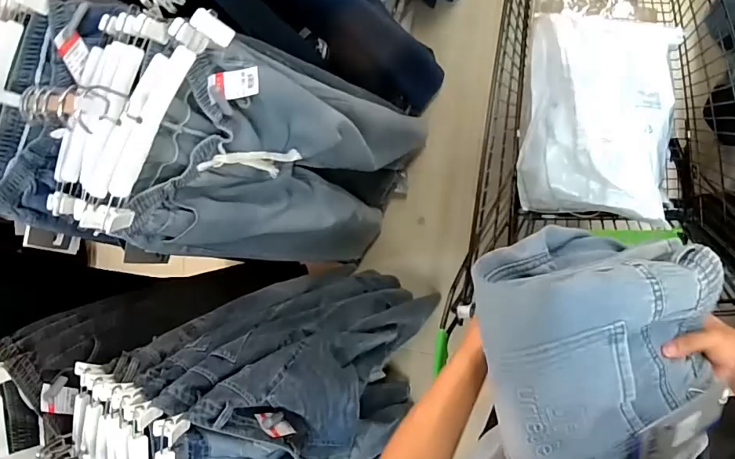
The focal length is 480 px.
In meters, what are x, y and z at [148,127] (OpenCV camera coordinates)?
(-0.276, -0.112, 0.539)

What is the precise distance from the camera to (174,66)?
53.0 cm

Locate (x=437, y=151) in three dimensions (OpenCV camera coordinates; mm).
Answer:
(228, -255, 1551)

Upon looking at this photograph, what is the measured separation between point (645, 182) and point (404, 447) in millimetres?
695

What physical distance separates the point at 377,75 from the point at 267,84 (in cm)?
68.9

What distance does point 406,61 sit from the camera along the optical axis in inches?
53.08

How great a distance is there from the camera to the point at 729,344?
377 millimetres

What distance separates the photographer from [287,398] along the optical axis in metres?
0.749

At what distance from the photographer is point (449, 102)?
153.3cm

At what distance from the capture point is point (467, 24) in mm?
1557

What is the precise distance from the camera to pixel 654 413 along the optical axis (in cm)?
37.1

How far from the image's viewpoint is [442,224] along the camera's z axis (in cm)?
157.9

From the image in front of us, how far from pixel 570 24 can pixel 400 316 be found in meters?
0.833

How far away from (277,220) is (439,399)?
66.9 centimetres

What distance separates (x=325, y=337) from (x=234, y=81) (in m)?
0.484

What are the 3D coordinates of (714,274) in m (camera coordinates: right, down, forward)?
(0.314, 0.050, 0.357)

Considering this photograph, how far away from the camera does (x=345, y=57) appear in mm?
1370

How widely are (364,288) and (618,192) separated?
73.0 centimetres
